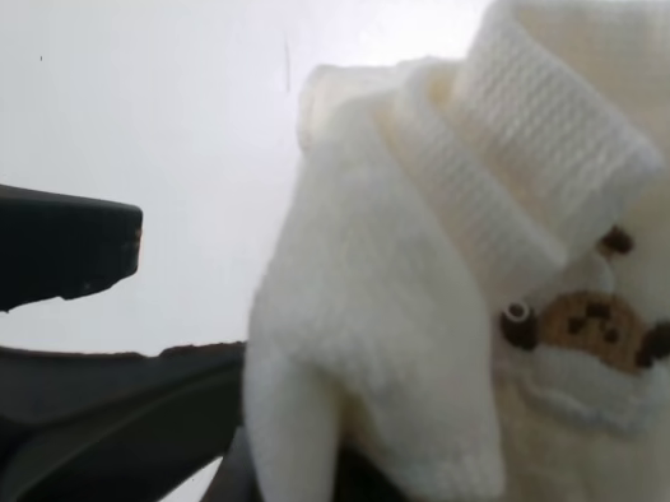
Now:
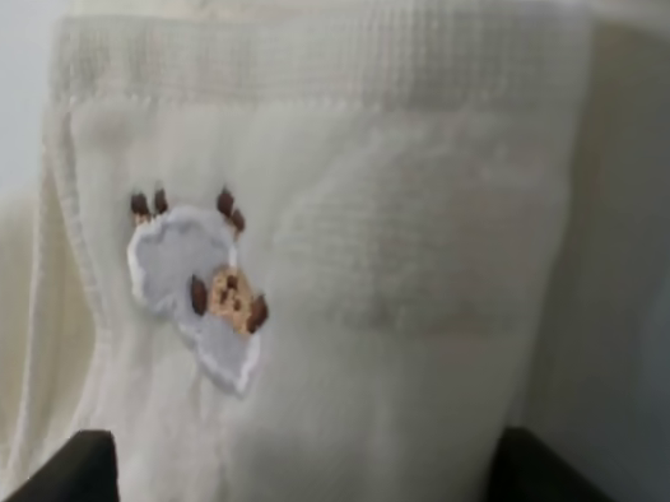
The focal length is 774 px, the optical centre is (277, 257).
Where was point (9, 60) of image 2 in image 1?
[217, 137]
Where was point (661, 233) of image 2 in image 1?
out of view
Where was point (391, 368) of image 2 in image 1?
out of view
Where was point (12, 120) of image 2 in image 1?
[217, 195]
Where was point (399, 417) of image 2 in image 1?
out of view
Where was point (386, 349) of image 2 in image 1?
out of view
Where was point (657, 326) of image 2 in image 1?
out of view
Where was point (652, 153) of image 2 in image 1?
out of view
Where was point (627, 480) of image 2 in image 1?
out of view
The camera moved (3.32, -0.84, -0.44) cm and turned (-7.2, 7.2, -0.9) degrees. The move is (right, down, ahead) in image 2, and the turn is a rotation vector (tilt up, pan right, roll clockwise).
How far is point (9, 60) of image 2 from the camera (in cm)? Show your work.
Match in image 1: (217, 137)
Lens distortion: small
With the camera's turn undone = (217, 137) rotated by (7.2, -7.2, 0.9) degrees = (117, 30)
Disparity in x = 117 - 9 = 108 px
Pixels from centre = 117 - 277 = -160 px
Depth = (focal length × move right - pixels from centre × move ahead) / disparity = (774 × 3.32 - (-160) × (-0.44)) / 108 = (2569.68 - 70.4) / 108 = 2499.28 / 108 = 23.1 cm
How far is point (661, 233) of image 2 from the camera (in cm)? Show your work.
Match in image 1: out of view, so can't triangulate
Depth ≈ 10.7 cm
